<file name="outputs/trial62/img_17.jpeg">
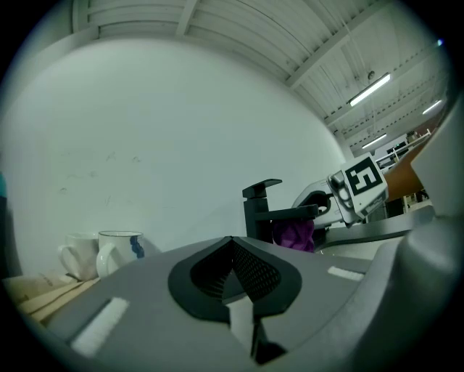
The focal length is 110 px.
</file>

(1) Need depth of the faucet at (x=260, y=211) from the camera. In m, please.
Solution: That's 0.218 m.
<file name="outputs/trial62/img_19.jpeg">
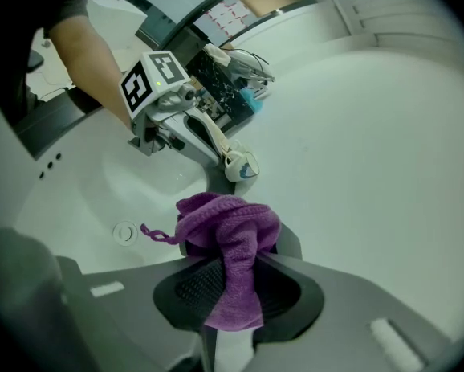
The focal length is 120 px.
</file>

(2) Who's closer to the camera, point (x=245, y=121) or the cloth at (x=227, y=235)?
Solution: the cloth at (x=227, y=235)
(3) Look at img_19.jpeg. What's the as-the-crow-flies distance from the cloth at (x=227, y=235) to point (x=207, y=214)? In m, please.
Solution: Somewhere around 0.020 m.
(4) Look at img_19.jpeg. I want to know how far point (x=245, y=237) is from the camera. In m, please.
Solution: Estimated at 0.081 m.
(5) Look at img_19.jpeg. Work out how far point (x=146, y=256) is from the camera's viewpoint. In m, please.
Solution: Close to 0.233 m.
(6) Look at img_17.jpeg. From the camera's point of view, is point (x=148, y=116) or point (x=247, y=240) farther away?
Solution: point (x=148, y=116)
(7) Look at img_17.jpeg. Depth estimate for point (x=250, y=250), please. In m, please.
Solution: About 0.080 m from the camera.
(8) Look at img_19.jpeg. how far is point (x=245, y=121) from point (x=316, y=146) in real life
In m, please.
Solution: Around 0.635 m.
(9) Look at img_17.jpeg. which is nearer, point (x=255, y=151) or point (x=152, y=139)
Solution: Point (x=152, y=139) is closer to the camera.
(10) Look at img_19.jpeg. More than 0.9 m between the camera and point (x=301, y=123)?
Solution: nope
